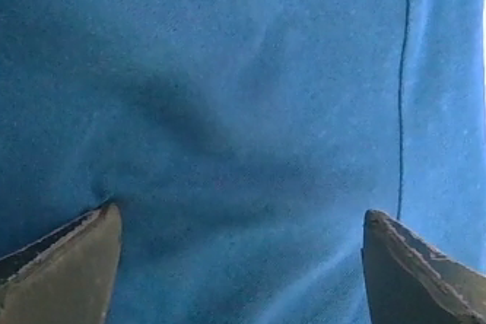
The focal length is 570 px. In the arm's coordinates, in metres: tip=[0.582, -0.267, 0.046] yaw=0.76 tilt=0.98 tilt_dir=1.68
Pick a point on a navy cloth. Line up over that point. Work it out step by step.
Navy cloth: pixel (191, 10)
Spot straight below the gripper: (201, 208)
Gap right in the image ≈ -0.006 m
Gap up in the image ≈ 0.054 m
Image right, in the arm's axes = (cos(yaw), sin(yaw)) = (cos(0.76), sin(0.76)) = (0.725, 0.689)
Image up, in the arm's axes = (-sin(yaw), cos(yaw)) = (-0.689, 0.725)
Move = gap right × image right + gap up × image up = -0.006 × (0.725, 0.689) + 0.054 × (-0.689, 0.725) = (-0.042, 0.035) m
Goal = tip + move = (0.582, -0.267) + (-0.042, 0.035) = (0.540, -0.232) m
Distance to move = √((-0.042)² + 0.035²) = 0.055 m
Already lined up (within 0.02 m)? 0.055 ≥ 0.02, so no
